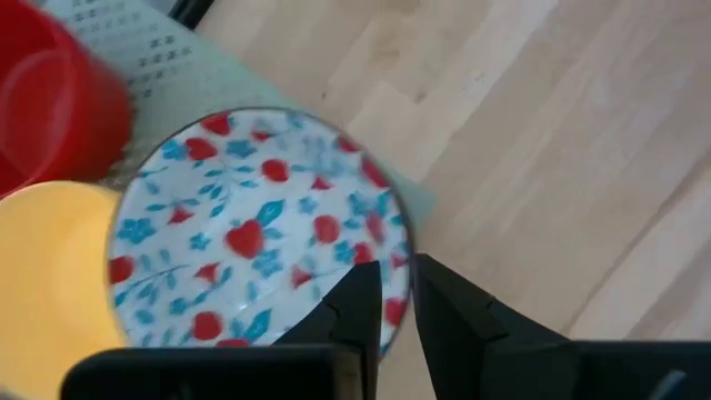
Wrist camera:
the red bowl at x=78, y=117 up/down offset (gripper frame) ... 3.2 centimetres up
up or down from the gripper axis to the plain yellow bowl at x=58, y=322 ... down
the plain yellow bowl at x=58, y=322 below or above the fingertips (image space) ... below
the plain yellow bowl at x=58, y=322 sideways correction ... 18.7 centimetres left
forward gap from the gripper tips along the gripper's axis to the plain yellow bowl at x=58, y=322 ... 7.6 centimetres
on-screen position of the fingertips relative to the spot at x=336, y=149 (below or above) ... below
